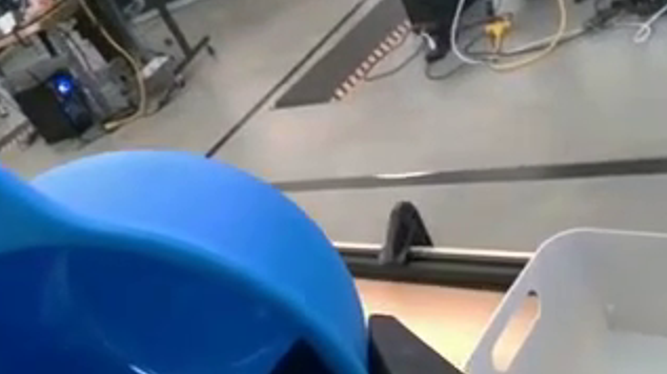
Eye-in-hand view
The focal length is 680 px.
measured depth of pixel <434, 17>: 3.330 m.
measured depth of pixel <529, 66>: 2.897 m.
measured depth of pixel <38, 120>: 4.962 m.
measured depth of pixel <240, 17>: 5.648 m.
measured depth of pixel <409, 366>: 0.084 m.
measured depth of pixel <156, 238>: 0.083 m.
